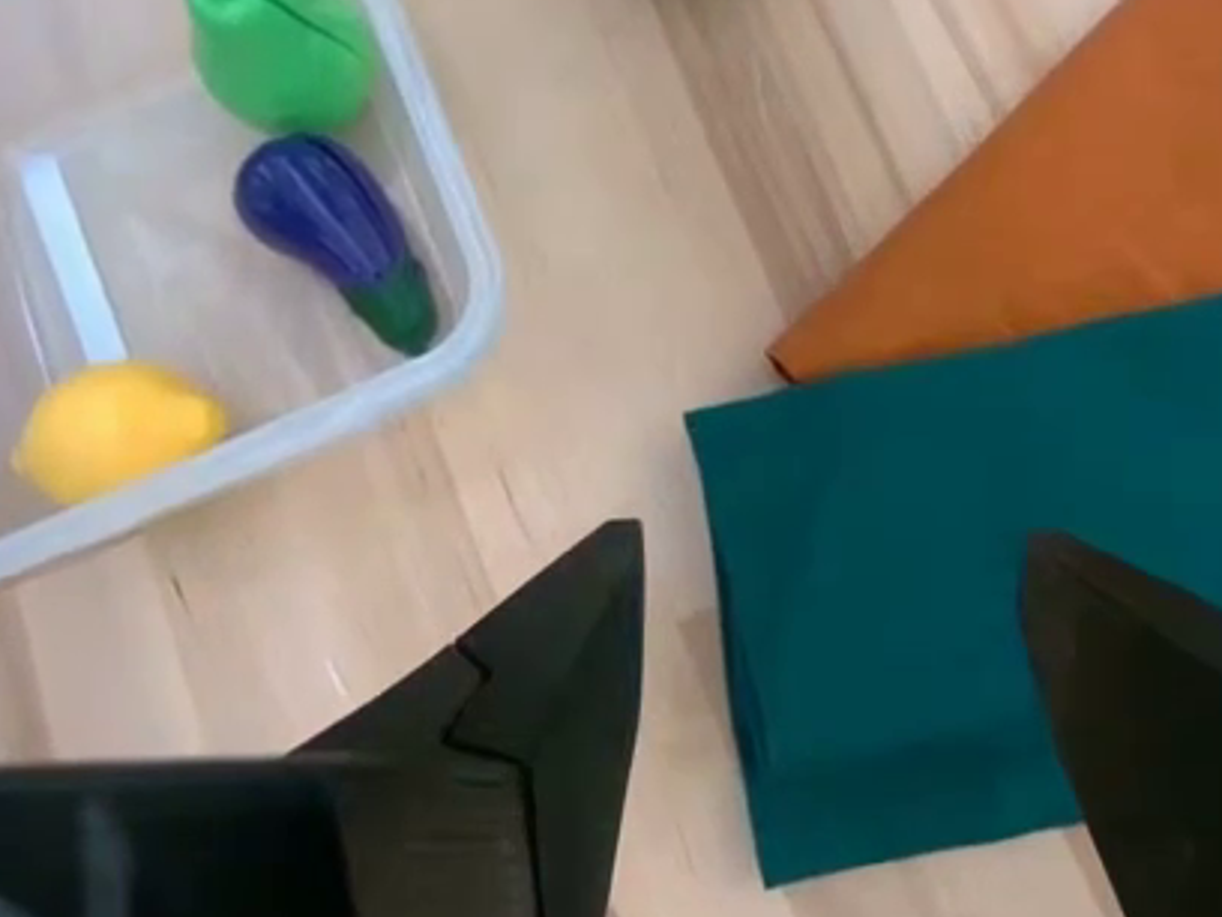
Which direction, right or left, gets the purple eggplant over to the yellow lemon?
Left
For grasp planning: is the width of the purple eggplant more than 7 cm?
Nope
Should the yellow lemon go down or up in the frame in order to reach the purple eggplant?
Up
